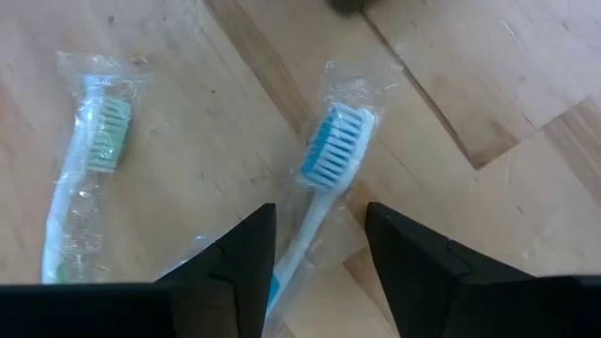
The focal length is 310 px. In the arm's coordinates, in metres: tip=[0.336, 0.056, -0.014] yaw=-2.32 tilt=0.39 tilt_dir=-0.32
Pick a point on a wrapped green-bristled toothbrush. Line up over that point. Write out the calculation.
Wrapped green-bristled toothbrush: pixel (89, 183)
Going straight down, the gripper lands at: (329, 217)
Error right in the picture ≈ -0.096 m
Error up in the picture ≈ 0.011 m
Picture right, in the arm's axes = (cos(yaw), sin(yaw)) = (cos(-2.32), sin(-2.32)) = (-0.681, -0.732)
Picture up, in the arm's axes = (-sin(yaw), cos(yaw)) = (0.732, -0.681)
Move = error right × picture right + error up × picture up = -0.096 × (-0.681, -0.732) + 0.011 × (0.732, -0.681) = (0.073, 0.063) m
New position = tip + move = (0.336, 0.056) + (0.073, 0.063) = (0.409, 0.119) m
Length of the move = √(0.073² + 0.063²) = 0.096 m
Lined up before the move (within 0.02 m)? 0.096 ≥ 0.02, so no
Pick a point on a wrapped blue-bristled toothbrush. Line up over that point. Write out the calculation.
Wrapped blue-bristled toothbrush: pixel (323, 178)
Going straight down, the gripper lands at: (329, 217)
Error right in the picture ≈ -0.002 m
Error up in the picture ≈ 0.014 m
Picture right, in the arm's axes = (cos(yaw), sin(yaw)) = (cos(-2.32), sin(-2.32)) = (-0.681, -0.732)
Picture up, in the arm's axes = (-sin(yaw), cos(yaw)) = (0.732, -0.681)
Move = error right × picture right + error up × picture up = -0.002 × (-0.681, -0.732) + 0.014 × (0.732, -0.681) = (0.012, -0.008) m
New position = tip + move = (0.336, 0.056) + (0.012, -0.008) = (0.348, 0.048) m
Length of the move = √(0.012² + (-0.008)²) = 0.014 m
Lined up before the move (within 0.02 m)? 0.014 < 0.02, so yes
